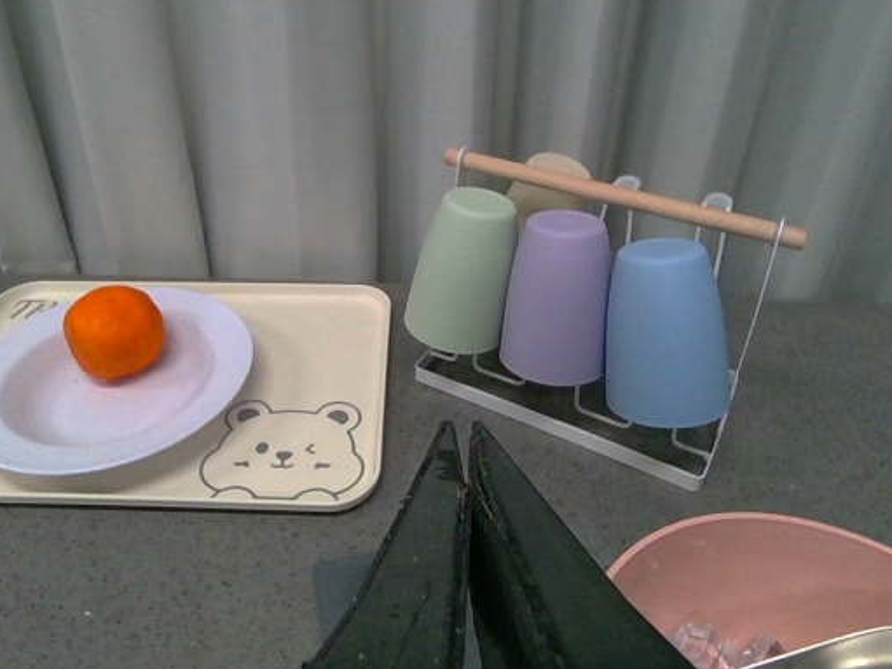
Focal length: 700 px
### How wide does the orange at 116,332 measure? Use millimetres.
approximately 75 millimetres

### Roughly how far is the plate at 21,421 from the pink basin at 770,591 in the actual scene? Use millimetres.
approximately 501 millimetres

